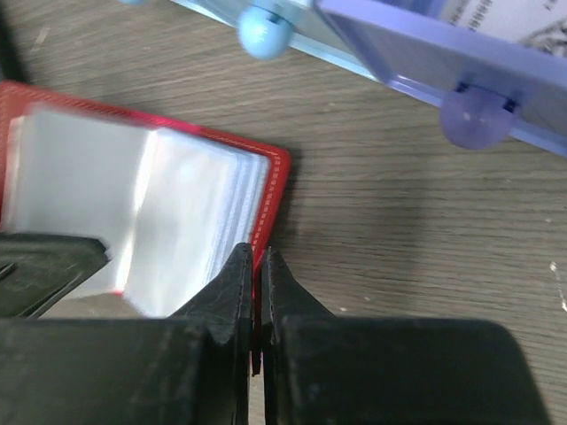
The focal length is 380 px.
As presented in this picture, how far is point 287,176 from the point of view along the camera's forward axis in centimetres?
16.5

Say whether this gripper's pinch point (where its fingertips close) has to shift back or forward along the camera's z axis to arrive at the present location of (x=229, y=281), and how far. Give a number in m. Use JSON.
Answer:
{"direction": "back", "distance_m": 0.045}

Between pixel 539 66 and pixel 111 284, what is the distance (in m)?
0.201

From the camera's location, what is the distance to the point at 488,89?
3.76 inches

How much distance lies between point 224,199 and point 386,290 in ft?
0.254

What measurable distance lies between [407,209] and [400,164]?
0.018 meters

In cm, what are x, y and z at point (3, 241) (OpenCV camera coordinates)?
(-11.1, 1.1, 14.5)

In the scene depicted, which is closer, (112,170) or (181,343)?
(181,343)

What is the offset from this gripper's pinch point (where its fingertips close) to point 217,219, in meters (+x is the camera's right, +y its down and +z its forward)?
(-0.019, -0.014, 0.019)

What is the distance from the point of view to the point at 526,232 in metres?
0.134

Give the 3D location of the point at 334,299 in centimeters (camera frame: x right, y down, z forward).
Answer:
(2.2, 3.8, 16.6)

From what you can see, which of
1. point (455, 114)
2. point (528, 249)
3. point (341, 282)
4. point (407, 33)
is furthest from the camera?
point (341, 282)

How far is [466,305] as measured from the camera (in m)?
0.143

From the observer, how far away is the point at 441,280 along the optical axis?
0.147 m

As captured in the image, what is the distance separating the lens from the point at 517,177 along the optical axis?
0.134 meters

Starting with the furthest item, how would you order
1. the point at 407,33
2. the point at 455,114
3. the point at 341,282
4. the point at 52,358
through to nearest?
the point at 341,282 → the point at 455,114 → the point at 407,33 → the point at 52,358

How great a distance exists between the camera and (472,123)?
101 millimetres

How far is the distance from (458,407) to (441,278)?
126 mm

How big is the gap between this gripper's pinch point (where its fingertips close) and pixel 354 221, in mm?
43

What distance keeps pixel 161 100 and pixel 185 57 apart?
27mm

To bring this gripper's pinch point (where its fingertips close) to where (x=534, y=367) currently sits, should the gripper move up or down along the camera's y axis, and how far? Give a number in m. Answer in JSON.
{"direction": "down", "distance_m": 0.036}

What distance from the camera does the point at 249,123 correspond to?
0.181 m

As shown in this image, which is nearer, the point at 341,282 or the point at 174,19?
the point at 341,282

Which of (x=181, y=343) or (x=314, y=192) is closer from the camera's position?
(x=181, y=343)

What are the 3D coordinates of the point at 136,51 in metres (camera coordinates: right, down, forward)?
(-0.083, -0.090, 0.211)

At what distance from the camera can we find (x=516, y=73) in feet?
0.230

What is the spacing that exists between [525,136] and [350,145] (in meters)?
0.061
